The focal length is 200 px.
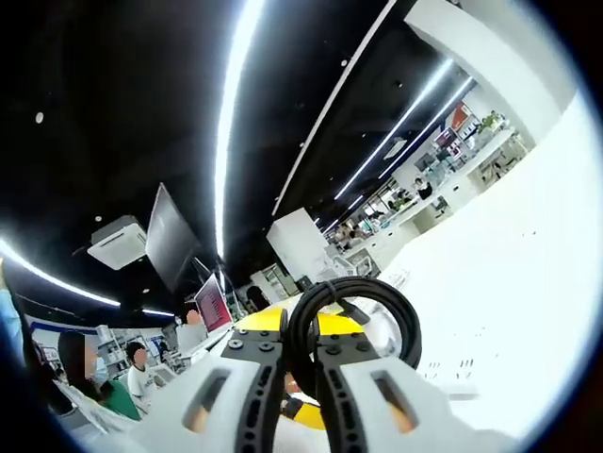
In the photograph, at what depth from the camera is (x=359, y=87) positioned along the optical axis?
255.1cm

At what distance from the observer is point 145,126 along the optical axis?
143.3 centimetres

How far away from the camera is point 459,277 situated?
283mm

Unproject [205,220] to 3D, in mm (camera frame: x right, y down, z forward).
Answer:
(-1772, -107, 3415)

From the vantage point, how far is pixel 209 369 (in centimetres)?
5.1

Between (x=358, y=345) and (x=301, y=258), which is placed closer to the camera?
(x=358, y=345)

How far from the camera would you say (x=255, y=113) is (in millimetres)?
2206

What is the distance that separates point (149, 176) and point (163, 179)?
22.5 cm

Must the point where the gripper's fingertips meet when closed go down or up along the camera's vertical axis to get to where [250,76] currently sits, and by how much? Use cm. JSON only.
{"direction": "up", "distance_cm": 168.2}

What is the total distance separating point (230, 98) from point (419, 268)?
2.097 metres

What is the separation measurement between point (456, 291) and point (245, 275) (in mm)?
5703

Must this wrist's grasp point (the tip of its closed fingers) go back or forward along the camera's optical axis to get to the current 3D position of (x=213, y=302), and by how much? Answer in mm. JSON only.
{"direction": "forward", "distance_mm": 758}

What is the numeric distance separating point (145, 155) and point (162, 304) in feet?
12.409

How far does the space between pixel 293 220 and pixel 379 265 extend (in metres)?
2.668

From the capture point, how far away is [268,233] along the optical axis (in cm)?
536.5

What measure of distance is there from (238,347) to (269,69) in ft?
8.027

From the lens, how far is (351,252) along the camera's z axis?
11.211 ft

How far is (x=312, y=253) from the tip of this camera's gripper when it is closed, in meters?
4.574

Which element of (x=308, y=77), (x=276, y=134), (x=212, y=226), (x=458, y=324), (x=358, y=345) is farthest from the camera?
(x=212, y=226)

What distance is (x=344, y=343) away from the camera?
72 millimetres

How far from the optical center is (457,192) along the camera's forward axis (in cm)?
170.2

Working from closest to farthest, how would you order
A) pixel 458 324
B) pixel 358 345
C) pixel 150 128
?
pixel 358 345 → pixel 458 324 → pixel 150 128

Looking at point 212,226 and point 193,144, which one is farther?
point 212,226

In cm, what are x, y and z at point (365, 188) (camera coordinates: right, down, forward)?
(177.6, -105.3, 529.5)

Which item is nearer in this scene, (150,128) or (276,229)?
(150,128)

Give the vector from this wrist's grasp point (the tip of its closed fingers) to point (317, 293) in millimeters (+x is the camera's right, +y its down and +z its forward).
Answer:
(-3, -19, -22)

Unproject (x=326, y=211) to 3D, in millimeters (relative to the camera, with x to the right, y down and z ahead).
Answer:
(704, -398, 5544)
